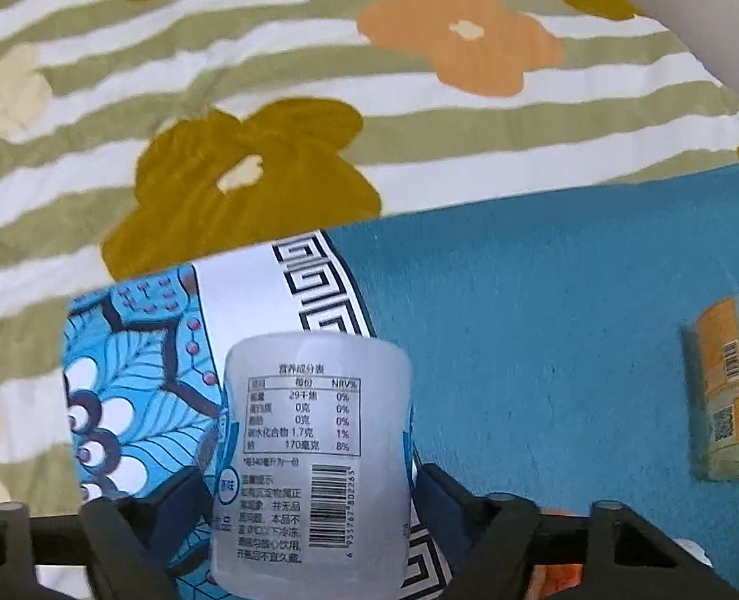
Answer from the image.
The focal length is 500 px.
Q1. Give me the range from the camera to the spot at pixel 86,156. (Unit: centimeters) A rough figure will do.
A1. 46 cm

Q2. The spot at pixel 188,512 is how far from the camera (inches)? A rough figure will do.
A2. 4 in

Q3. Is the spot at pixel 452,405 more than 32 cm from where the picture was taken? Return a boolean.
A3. false

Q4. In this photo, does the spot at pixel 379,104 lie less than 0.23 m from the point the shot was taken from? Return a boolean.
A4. false

